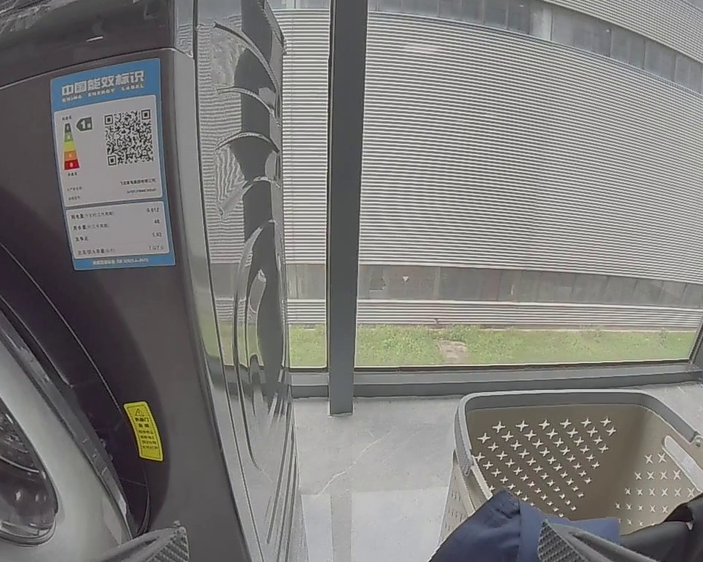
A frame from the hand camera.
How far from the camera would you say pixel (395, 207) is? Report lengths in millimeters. ~993 millimeters
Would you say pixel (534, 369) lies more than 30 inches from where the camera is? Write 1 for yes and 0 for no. 1
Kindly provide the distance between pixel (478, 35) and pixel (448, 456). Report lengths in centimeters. ~105.3 centimeters
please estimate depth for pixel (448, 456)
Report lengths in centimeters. ~83.9 centimeters
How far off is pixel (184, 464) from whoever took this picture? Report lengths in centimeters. ~24.6 centimeters
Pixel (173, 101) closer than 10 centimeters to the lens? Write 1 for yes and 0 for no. 0
